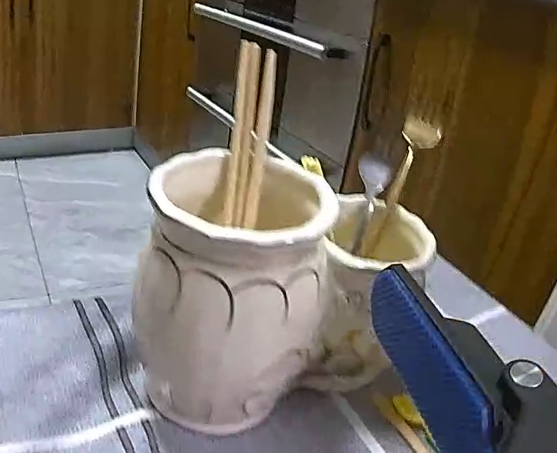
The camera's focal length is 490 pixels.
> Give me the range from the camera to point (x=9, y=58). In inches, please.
About 51.6 in.
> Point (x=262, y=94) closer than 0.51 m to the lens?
yes
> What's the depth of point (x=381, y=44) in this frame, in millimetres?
Roughly 677 mm.
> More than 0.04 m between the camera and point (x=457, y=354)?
yes
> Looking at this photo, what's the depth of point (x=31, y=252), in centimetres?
It's about 112.8 cm away.
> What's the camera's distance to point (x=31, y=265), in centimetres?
About 108.5 cm.
